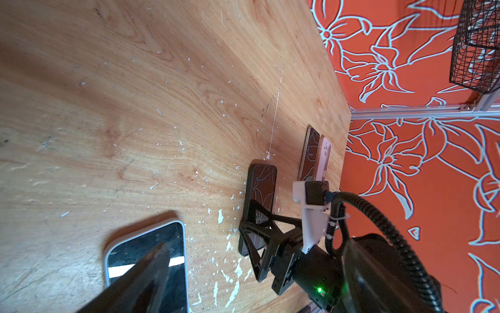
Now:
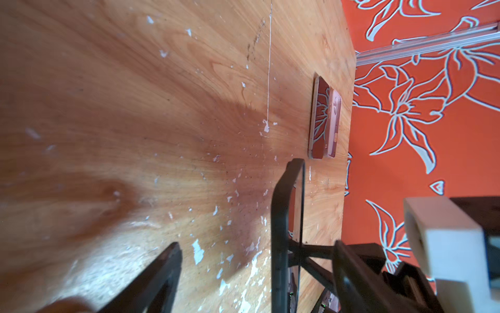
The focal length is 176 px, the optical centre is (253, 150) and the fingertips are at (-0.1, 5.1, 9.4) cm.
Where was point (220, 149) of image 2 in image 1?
[240, 163]
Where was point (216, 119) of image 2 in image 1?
[241, 146]
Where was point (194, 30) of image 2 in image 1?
[237, 103]
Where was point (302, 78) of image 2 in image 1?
[298, 127]
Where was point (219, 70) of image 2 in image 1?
[246, 122]
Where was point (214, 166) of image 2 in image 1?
[236, 171]
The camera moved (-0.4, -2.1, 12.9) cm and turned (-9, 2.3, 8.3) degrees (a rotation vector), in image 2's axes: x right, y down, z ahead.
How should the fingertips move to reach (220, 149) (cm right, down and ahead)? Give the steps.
Same point in image 1: (240, 163)
Lens distortion: small, but non-square pixels can throw off triangulation
Estimated depth ≈ 15.9 cm
Right of the camera = (x - centre x) · depth / focal length = (220 - 253) · 15.9 / 176 = -3.0 cm
Down from the camera = (y - centre y) · depth / focal length = (149 - 150) · 15.9 / 176 = -0.1 cm
From the fingertips = (right, down, depth) - fingertips = (-3.0, -0.1, 15.9) - (-0.1, 5.1, 9.4) = (-2.9, -5.2, 6.5) cm
Would the fingertips close on that exact spot? no
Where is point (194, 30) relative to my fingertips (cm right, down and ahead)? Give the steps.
Same point in image 1: (237, 103)
Lens distortion: small
With the camera's turn undone = (237, 103) rotated by (9, -2.3, -8.3) degrees = (220, 75)
Parallax in y = 75 - 30 = 45 px
Pixels from centre = 75 - 150 = -75 px
Depth = (focal length · move down - pixels from centre · move ahead) / parallax = (176 · (-2.1) - (-75) · 12.9) / 45 = (-369.6 - (-967.5)) / 45 = 597.9 / 45 = 13.3 cm
Right of the camera ≈ -4.5 cm
Down from the camera ≈ -8.5 cm
From the fingertips = (right, down, depth) - fingertips = (-4.5, -8.5, 13.3) - (-0.1, 5.1, 9.4) = (-4.4, -13.6, 3.9) cm
Would the fingertips close on that exact spot? no
